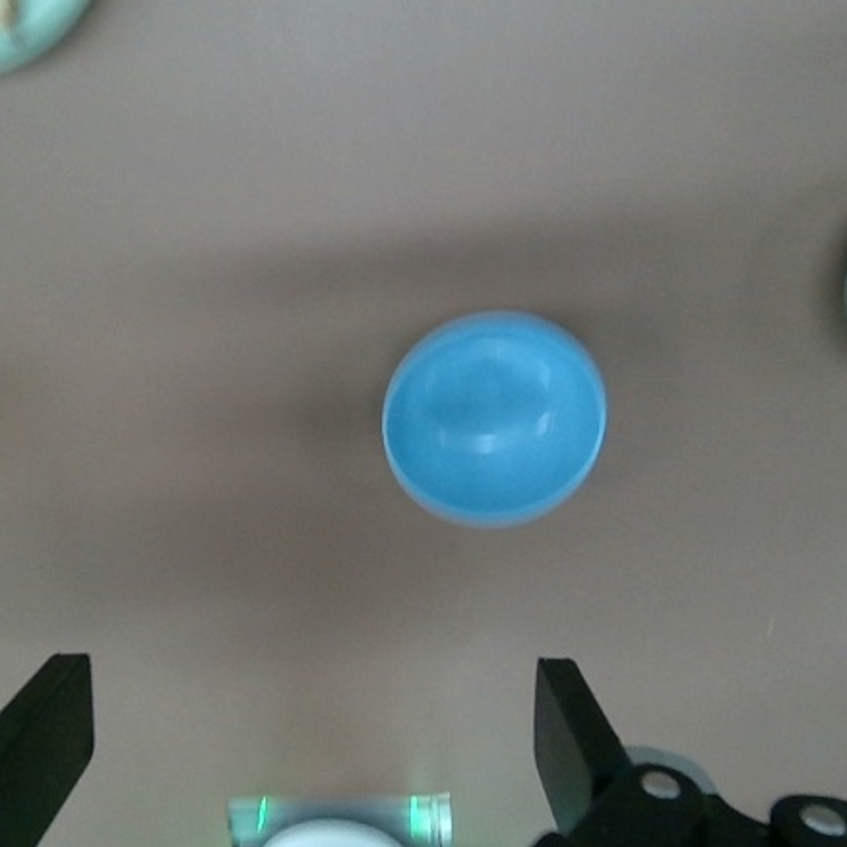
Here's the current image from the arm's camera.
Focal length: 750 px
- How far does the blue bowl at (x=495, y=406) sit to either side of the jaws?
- Close to 95 millimeters to the right.
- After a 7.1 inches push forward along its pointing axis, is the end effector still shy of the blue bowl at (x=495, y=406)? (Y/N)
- Y
